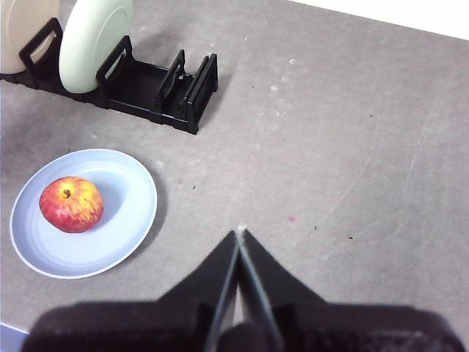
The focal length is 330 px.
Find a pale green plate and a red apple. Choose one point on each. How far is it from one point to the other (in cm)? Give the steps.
Pale green plate: at (91, 37), depth ~ 46.7 cm
Red apple: at (69, 204), depth ~ 41.8 cm
Difference across the image ~ 23.1 cm
Depth difference = 46.7 - 41.8 = 4.9 cm
Total distance = sqrt(difference across the image**2 + depth difference**2) = sqrt(23.1**2 + 4.9**2) = 23.6 cm
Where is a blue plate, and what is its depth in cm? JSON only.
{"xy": [124, 205], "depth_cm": 50.2}
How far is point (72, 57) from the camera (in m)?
0.462
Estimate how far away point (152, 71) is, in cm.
62.2
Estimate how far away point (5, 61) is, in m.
0.530
